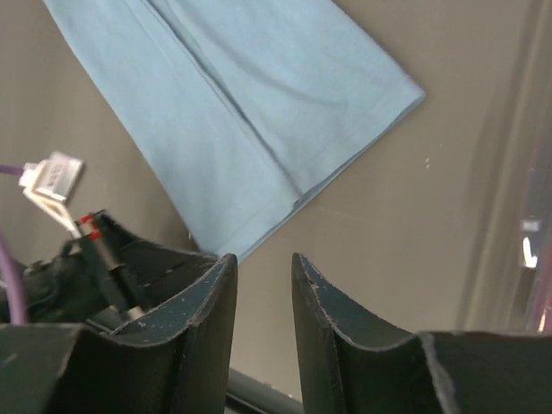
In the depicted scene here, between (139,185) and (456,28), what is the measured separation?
0.351m

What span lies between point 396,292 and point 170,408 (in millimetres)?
270

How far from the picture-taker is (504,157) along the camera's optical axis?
0.268 meters

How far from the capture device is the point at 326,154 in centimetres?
31.9

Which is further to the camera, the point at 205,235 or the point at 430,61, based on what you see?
the point at 205,235

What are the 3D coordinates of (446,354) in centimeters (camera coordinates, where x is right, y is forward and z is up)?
(1.6, 3.3, -1.4)

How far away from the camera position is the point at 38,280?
26.4cm

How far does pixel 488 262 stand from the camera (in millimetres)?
270

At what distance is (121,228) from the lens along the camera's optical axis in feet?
0.999

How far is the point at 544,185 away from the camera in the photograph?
258 mm

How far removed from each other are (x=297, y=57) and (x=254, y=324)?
26.2 centimetres

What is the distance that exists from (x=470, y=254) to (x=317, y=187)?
0.137 m

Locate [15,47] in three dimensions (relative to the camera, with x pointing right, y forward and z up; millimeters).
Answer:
(-380, 506, 232)

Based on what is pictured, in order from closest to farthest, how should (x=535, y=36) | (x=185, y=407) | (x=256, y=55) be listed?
(x=185, y=407) → (x=535, y=36) → (x=256, y=55)

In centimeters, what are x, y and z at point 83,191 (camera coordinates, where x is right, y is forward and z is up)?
(-24.7, 44.6, 2.0)

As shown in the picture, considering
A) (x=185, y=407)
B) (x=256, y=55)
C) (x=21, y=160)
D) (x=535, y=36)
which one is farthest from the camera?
(x=21, y=160)

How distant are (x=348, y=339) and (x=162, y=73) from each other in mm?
397

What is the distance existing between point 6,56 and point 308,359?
646 millimetres

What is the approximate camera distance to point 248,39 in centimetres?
35.1

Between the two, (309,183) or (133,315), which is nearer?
(133,315)

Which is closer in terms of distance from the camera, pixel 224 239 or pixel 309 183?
pixel 309 183

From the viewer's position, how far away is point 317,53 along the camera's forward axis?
1.060 feet

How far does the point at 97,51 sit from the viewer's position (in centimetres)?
42.9
